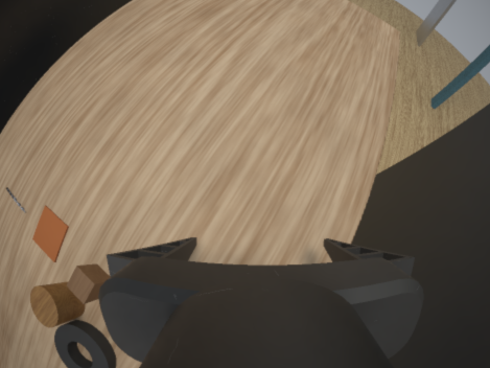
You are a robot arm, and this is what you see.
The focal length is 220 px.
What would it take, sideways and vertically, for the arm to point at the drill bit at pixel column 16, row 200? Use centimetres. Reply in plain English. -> Move 30.1cm left and 1.6cm up to align with the drill bit at pixel column 16, row 200.
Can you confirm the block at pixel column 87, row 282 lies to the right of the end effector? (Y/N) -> N
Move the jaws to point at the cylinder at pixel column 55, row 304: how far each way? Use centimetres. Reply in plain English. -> Correction is 16.8cm left and 5.6cm down.
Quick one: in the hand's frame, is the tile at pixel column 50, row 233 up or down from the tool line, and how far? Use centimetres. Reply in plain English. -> The tile at pixel column 50, row 233 is 1.4cm down.
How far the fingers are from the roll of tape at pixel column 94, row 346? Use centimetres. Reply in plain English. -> Looks like 19.0cm.
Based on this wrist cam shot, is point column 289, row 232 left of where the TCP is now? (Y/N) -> N
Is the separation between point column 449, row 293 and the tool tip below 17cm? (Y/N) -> N
